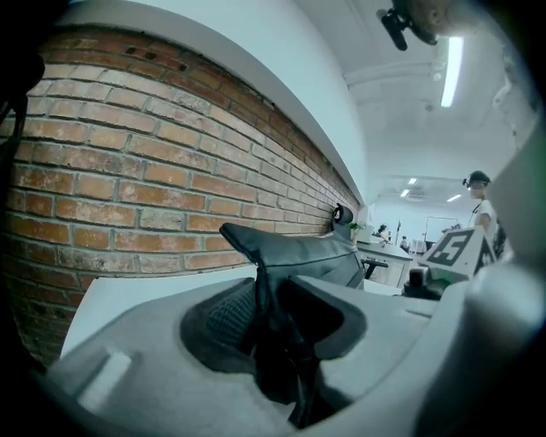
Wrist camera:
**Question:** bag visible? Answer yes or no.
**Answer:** Yes

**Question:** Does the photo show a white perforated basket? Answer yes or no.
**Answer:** No

